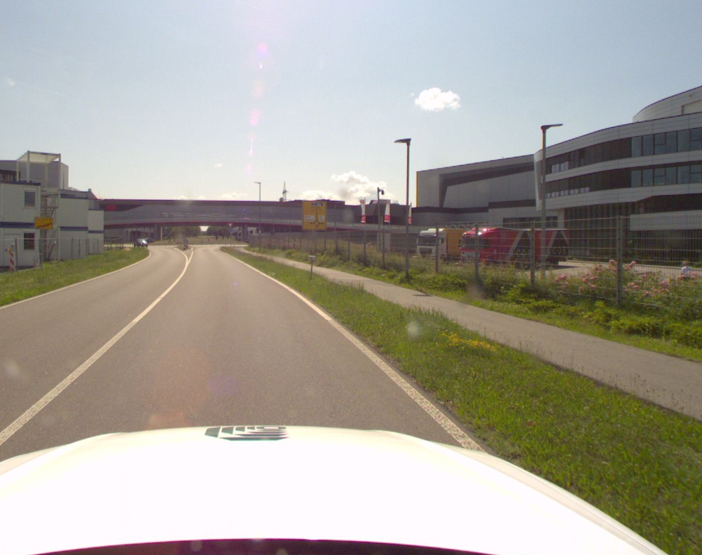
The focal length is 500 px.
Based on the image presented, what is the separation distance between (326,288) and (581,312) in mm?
5940

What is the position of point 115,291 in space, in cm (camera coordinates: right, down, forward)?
(-724, 46, 1408)

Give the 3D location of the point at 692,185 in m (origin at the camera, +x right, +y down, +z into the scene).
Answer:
(40.63, -11.71, 72.38)

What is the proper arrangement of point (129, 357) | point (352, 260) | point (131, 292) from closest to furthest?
1. point (129, 357)
2. point (131, 292)
3. point (352, 260)

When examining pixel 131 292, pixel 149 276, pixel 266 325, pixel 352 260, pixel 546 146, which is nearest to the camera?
pixel 266 325

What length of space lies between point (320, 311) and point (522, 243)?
6.20 metres

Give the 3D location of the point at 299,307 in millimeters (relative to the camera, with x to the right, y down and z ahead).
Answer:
(-1212, 643, 10870)

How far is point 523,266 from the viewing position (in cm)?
1409

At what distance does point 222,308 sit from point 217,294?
2.64 m

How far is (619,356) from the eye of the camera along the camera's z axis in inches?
303

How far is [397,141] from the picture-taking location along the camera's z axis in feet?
60.6

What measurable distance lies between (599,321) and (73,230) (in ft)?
133

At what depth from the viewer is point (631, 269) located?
41.4 ft

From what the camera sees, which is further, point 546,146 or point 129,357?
point 546,146

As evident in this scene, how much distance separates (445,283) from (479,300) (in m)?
2.53

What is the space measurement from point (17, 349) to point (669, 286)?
37.5 ft

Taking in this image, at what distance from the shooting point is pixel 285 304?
11398 mm

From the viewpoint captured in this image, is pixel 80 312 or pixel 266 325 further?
pixel 80 312

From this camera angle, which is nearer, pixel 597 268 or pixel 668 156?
pixel 597 268

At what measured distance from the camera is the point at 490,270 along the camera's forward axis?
15.5 meters

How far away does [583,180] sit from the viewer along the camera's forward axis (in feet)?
278

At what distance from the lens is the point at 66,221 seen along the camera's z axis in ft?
127

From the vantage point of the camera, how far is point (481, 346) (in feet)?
23.1
